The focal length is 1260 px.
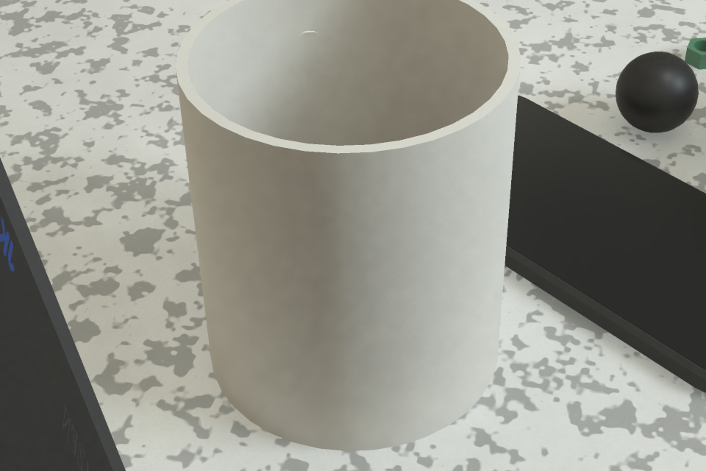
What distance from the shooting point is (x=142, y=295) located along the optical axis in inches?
15.79

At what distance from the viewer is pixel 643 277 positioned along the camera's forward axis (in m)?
0.39

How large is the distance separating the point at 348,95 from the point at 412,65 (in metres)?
0.02

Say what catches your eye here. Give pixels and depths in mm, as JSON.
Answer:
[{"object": "mug", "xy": [351, 235], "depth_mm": 301}]

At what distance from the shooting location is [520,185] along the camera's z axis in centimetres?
42.9

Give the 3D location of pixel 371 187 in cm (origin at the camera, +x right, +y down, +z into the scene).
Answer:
(0.4, -1.1, 29.2)

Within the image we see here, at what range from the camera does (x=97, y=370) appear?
37.5 cm

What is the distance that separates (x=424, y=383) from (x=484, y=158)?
0.07 m

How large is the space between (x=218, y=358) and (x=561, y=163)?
0.15m

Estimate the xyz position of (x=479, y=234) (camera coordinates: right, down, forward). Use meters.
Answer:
(0.032, 0.000, 0.320)

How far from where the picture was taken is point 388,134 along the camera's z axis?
38.2 cm

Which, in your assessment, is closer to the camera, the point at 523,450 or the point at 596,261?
the point at 523,450

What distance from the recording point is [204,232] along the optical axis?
0.33 m

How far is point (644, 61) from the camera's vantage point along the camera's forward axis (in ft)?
1.48

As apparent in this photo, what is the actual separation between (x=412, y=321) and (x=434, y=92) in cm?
7.6

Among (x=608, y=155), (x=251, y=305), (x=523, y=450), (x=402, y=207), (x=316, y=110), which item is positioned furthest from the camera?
(x=608, y=155)

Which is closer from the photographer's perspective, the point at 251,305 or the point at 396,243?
the point at 396,243

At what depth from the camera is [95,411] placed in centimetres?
26.1
